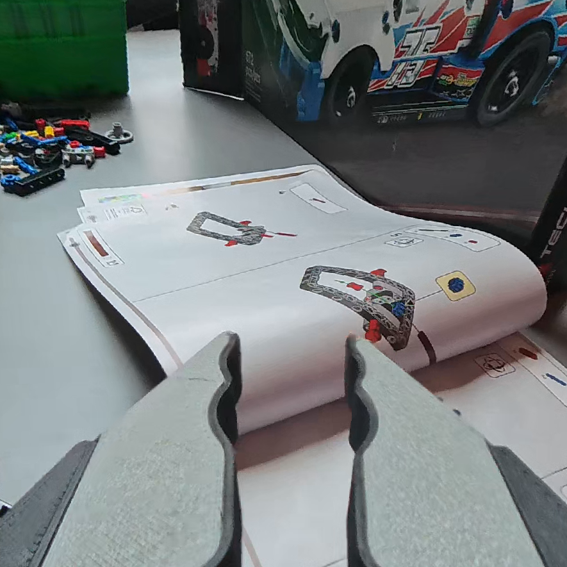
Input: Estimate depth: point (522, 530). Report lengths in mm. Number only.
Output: 70
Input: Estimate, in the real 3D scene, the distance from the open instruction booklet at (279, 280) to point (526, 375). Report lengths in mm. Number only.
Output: 134
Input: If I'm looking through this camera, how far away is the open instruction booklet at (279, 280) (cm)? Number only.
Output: 25.6
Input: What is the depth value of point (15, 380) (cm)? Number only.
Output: 23.8
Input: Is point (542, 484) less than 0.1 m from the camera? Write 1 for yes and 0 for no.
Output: 1
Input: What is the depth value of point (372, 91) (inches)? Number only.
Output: 15.4
